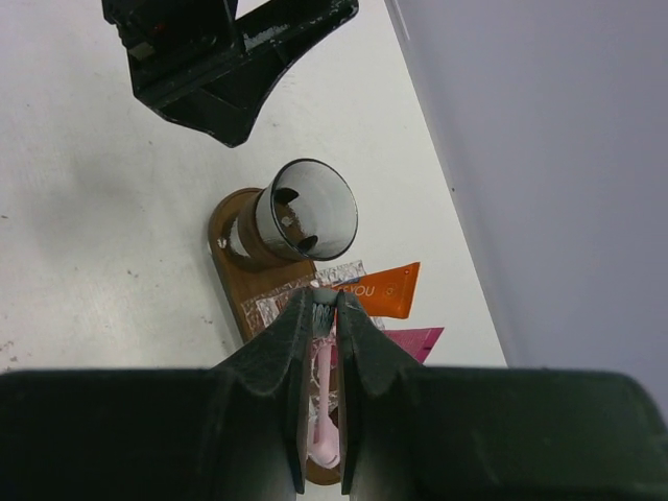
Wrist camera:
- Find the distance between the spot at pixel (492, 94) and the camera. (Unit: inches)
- 23.8 in
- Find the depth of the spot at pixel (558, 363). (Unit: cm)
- 63.5 cm
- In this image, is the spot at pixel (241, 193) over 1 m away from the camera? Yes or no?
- No
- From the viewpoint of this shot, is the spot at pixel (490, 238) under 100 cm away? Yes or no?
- Yes
